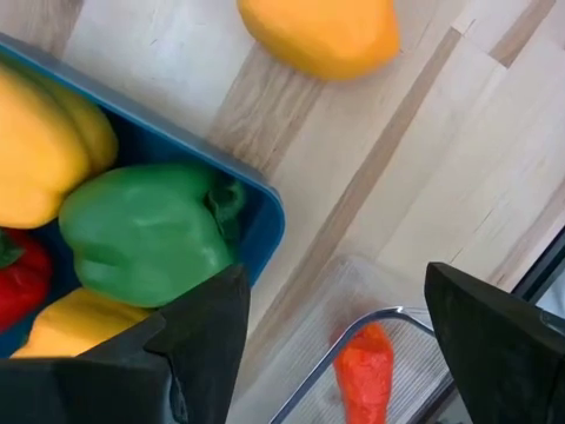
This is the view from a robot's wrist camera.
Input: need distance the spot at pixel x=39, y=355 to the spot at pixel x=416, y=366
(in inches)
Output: about 9.6 inches
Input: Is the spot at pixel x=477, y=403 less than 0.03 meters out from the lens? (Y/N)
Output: N
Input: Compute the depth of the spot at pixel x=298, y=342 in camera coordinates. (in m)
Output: about 0.275 meters
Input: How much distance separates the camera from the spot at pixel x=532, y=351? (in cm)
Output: about 6.1 centimeters
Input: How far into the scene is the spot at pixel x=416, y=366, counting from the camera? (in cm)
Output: about 28.3 centimeters
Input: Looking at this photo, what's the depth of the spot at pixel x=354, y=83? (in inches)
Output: about 8.8 inches
